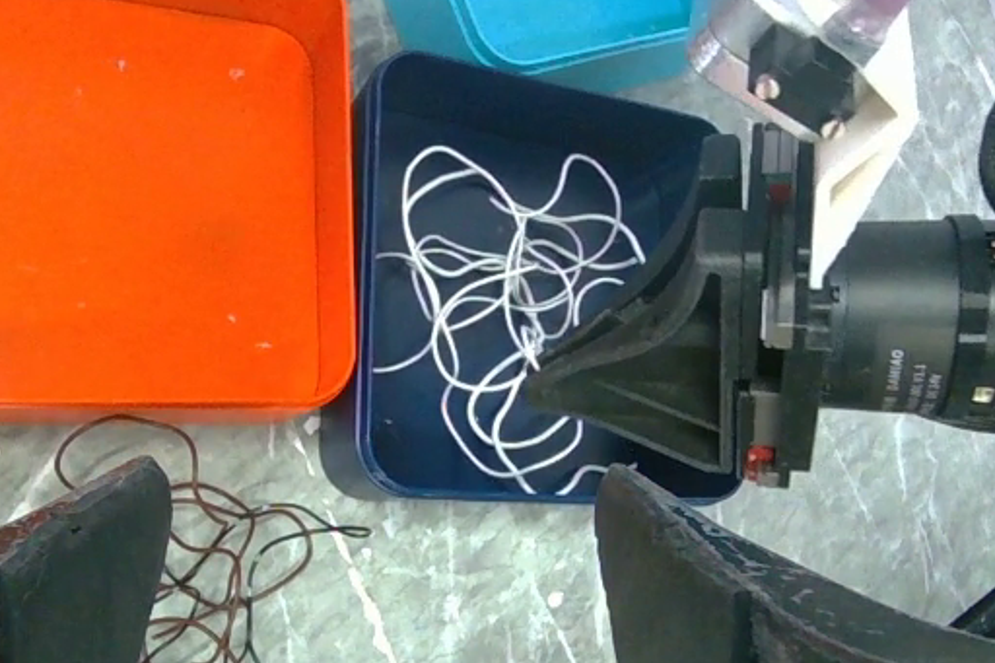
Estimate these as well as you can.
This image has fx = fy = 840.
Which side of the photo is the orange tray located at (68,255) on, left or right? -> left
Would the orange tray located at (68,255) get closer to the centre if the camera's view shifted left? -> yes
